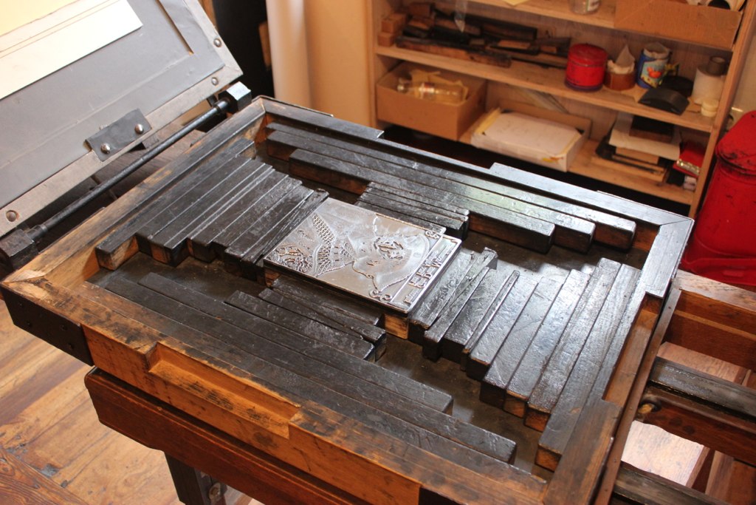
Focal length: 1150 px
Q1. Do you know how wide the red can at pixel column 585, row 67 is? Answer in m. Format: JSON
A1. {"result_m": 0.11}

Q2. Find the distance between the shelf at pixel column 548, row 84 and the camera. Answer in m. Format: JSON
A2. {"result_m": 2.67}

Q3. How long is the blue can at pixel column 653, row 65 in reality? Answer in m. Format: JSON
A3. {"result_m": 0.10}

